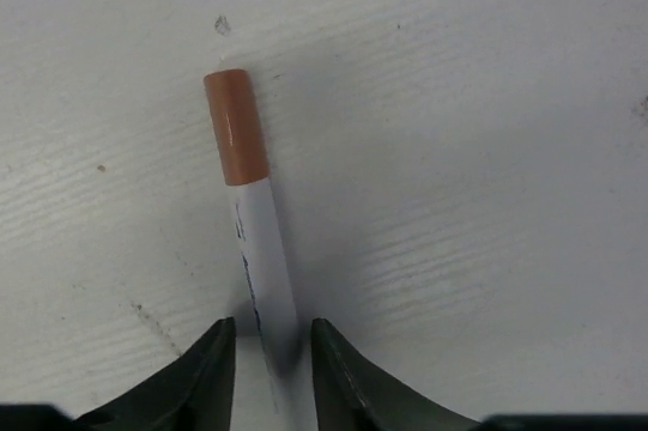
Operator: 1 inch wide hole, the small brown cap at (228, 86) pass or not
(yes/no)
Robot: Yes
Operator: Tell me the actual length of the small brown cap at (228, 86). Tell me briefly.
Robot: Probably 1.2 inches.
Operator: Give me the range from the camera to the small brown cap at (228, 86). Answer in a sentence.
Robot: The depth is 5.0 inches.
